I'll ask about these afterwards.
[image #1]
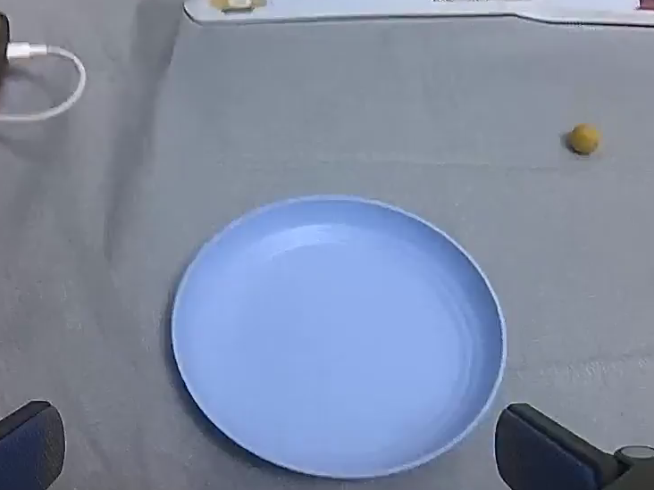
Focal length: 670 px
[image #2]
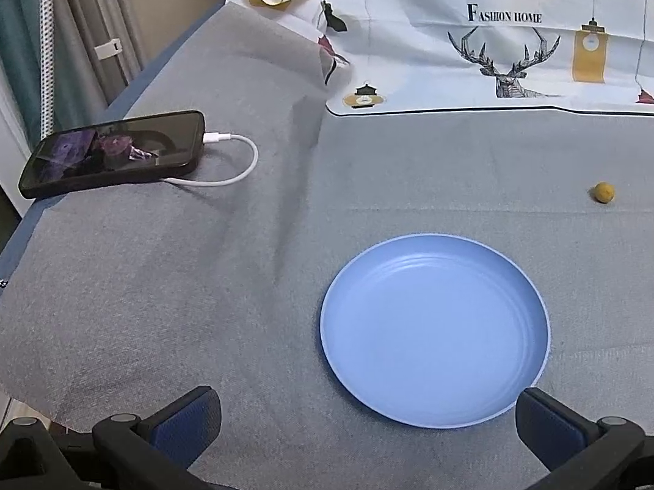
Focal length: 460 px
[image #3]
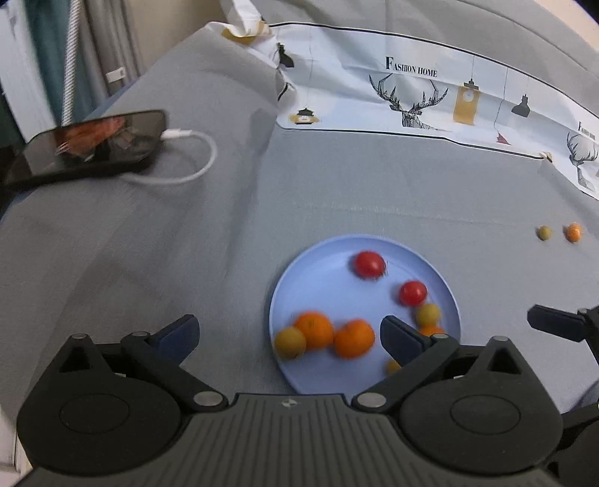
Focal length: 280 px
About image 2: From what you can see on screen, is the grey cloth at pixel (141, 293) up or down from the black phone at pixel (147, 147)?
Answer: Down.
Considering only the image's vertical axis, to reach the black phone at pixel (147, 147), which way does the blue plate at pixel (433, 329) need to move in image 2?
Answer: Up.
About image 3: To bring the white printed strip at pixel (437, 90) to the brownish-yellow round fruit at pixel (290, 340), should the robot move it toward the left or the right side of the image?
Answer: Left.
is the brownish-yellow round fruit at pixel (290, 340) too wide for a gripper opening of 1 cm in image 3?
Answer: Yes.
